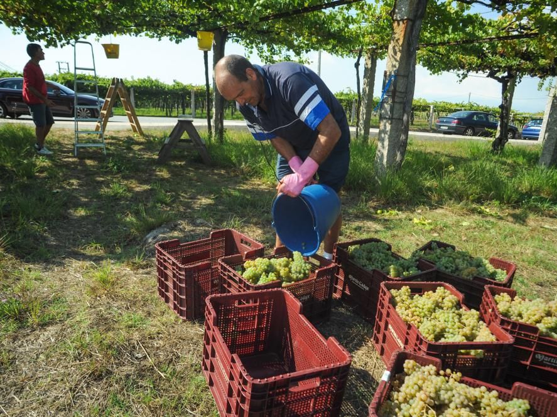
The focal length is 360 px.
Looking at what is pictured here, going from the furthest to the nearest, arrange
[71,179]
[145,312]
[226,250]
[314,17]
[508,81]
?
1. [508,81]
2. [314,17]
3. [71,179]
4. [226,250]
5. [145,312]

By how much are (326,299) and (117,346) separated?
1.37 m

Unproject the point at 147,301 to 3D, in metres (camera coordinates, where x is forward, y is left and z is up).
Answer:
(2.67, 0.97, -0.69)

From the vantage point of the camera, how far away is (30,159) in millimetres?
5591

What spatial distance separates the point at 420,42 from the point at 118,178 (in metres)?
9.61

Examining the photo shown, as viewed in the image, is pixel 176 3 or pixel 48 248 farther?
pixel 176 3

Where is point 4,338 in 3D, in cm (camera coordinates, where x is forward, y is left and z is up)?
(217, 164, -78)

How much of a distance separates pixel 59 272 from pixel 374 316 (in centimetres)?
253

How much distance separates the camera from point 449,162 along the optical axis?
6887mm

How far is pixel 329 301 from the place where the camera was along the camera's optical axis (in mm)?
2520

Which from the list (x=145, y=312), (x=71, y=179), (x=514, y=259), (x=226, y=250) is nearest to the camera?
(x=145, y=312)

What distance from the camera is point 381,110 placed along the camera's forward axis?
5.45 metres

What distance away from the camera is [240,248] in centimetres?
285

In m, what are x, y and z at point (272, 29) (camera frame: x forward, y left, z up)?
(8.34, 0.13, 4.20)

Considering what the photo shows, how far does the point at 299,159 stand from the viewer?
2754mm

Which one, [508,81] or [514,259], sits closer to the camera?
[514,259]

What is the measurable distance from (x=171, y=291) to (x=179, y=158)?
5.31m

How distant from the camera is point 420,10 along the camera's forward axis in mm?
4854

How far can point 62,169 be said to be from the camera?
19.2 feet

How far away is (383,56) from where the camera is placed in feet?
39.1

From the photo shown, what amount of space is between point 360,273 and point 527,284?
1664 mm

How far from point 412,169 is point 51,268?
5.23 meters

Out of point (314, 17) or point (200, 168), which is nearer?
point (200, 168)
